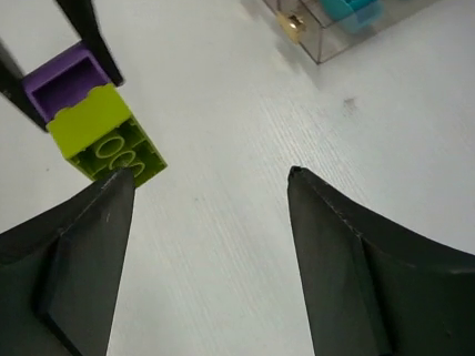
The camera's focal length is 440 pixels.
1. If one sentence says the lime brick at (98, 133) is not left of centre and another says the lime brick at (98, 133) is not right of centre, which sentence is correct, the first or the second?
The second.
2. Which side, left or right, should the arm veer to avoid clipping the lime brick at (98, 133)?
Right.
3. If I flick the purple brick at (61, 82) sideways toward whichever left-or-right border of the image is farthest, does it go left or right?
Right.
